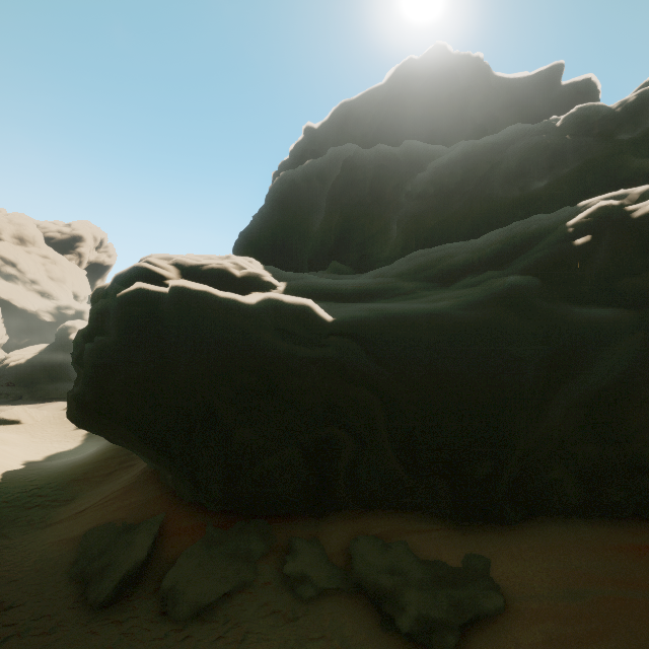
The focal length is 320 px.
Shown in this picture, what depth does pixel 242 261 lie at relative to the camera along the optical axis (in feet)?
46.3

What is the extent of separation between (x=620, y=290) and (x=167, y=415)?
46.2 feet

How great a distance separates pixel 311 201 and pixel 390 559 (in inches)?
1074

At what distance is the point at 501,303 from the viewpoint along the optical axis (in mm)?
8570

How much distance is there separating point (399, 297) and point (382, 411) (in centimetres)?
406

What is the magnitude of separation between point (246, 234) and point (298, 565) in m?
26.9

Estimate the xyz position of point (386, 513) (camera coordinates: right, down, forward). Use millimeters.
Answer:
(1902, 5769, 9898)

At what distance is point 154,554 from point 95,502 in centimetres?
544

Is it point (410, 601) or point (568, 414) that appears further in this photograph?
point (568, 414)

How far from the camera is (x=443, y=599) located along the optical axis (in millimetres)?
7098

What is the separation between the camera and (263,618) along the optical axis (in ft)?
25.6

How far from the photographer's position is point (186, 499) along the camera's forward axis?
11.3m

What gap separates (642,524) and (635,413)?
261 cm

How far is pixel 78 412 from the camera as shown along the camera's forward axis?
37.7 ft

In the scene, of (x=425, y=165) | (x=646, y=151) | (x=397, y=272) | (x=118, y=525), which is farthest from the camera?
(x=425, y=165)

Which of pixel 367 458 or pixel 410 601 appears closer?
pixel 410 601

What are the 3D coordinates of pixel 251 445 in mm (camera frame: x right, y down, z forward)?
(-2247, 3755, 10055)

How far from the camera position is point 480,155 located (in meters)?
22.0

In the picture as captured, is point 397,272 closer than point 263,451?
No

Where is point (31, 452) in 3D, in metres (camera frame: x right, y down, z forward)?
(-22.29, 9.77, 24.72)

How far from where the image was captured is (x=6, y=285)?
73438 millimetres

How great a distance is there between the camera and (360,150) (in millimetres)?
28094

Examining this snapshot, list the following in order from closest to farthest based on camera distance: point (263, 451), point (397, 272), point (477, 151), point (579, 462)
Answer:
point (579, 462)
point (263, 451)
point (397, 272)
point (477, 151)
